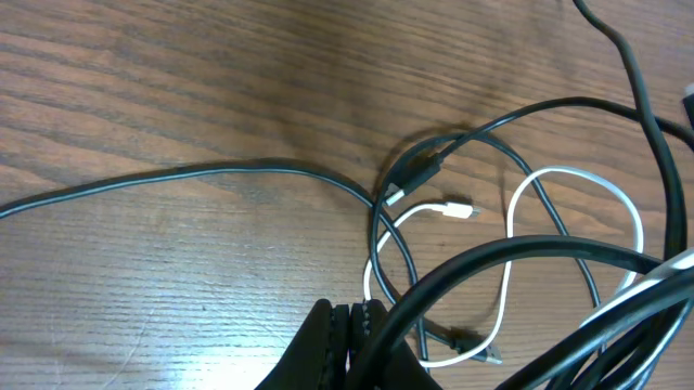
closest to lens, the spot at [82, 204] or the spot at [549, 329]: the spot at [82, 204]
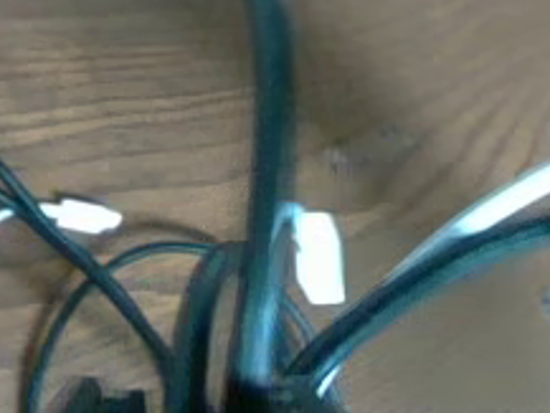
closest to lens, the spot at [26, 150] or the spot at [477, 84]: the spot at [26, 150]
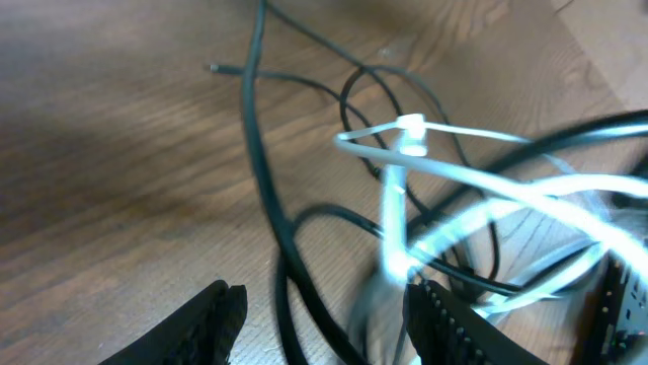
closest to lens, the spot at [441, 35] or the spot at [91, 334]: the spot at [91, 334]
